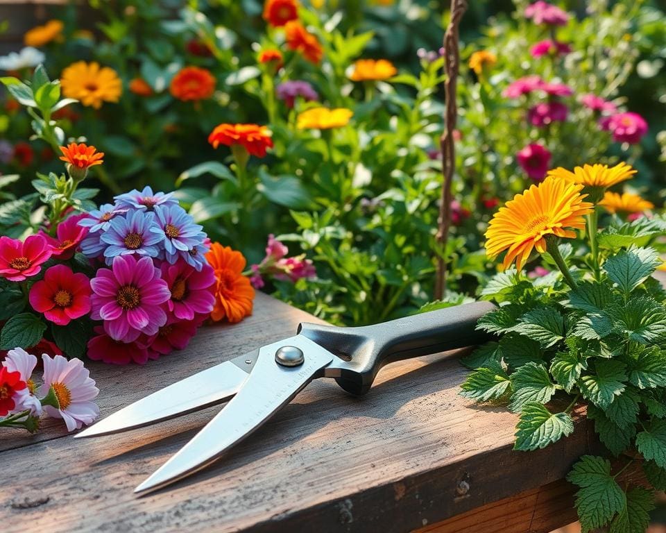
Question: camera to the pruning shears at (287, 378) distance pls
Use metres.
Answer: 0.497 metres.

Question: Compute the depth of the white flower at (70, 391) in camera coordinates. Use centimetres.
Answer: 49.7 centimetres.

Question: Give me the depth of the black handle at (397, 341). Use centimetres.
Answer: 52.6 centimetres.

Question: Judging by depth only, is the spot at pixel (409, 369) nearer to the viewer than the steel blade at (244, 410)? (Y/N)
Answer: N.

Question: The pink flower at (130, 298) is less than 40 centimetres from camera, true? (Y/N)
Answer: N.

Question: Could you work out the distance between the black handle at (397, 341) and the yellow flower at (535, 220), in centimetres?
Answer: 8.6 centimetres.

